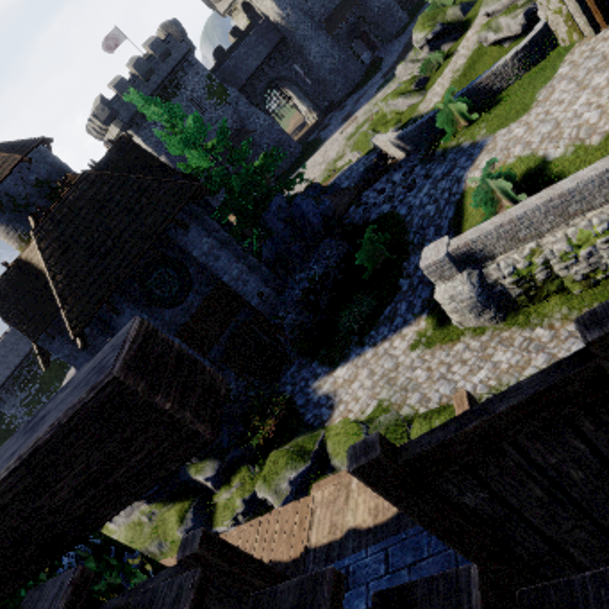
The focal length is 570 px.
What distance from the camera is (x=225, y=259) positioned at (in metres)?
22.5

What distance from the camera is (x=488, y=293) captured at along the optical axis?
1755 centimetres

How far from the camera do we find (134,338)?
5.66 ft

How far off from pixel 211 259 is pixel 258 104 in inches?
1846

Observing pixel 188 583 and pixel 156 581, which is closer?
pixel 188 583

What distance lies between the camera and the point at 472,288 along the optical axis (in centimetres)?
1751

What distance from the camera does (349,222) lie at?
2551 cm

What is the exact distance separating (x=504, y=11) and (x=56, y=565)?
1223 inches

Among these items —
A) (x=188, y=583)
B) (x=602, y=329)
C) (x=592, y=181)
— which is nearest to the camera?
(x=188, y=583)

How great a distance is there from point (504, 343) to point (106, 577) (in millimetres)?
13563

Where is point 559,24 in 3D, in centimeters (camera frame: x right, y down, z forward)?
(884, -958, 2030)

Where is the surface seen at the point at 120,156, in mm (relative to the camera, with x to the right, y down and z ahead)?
(-10239, -8136, 33294)

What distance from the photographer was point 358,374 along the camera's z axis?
67.4 feet

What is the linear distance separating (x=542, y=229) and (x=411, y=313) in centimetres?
558

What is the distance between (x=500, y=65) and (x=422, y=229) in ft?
23.6

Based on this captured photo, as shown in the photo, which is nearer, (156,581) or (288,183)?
(156,581)

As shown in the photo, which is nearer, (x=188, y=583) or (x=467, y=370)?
(x=188, y=583)

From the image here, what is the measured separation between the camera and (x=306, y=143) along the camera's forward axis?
2500 inches

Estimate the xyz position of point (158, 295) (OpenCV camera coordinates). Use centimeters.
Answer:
(-556, -25, 2218)

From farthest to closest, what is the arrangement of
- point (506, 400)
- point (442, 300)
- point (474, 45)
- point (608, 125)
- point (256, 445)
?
point (474, 45), point (256, 445), point (442, 300), point (608, 125), point (506, 400)

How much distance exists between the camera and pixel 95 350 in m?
32.5

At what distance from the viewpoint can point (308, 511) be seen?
11.7 metres

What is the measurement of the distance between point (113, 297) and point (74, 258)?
196 cm
